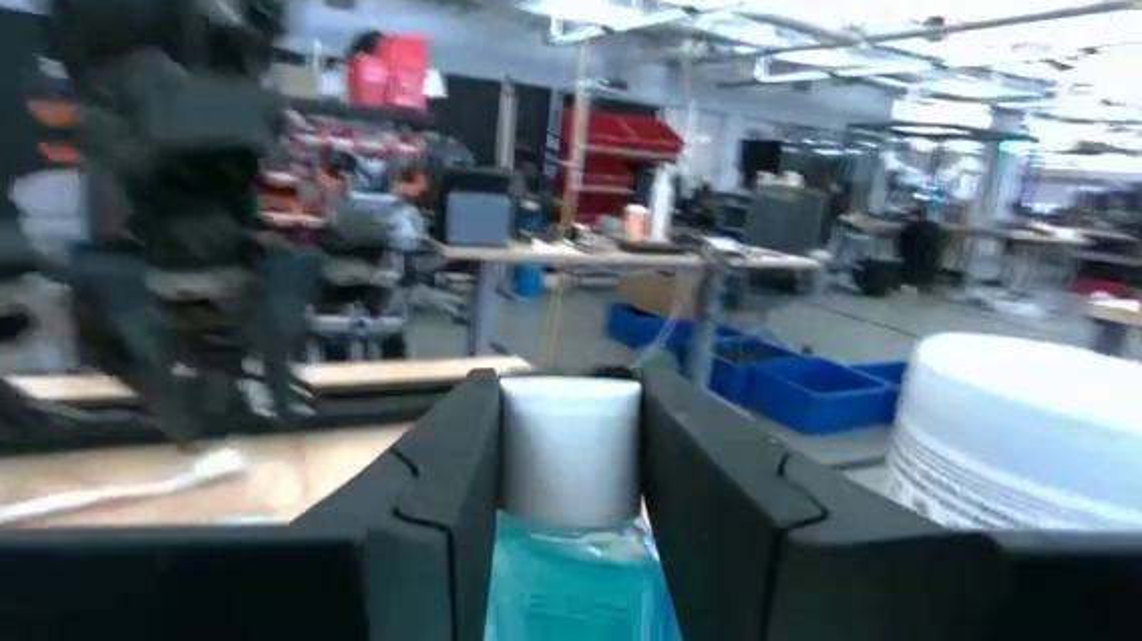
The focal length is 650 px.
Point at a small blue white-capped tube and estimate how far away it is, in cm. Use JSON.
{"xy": [563, 451], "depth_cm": 9.8}
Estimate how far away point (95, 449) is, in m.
0.535
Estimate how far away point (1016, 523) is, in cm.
21.6
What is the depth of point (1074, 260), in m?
5.083
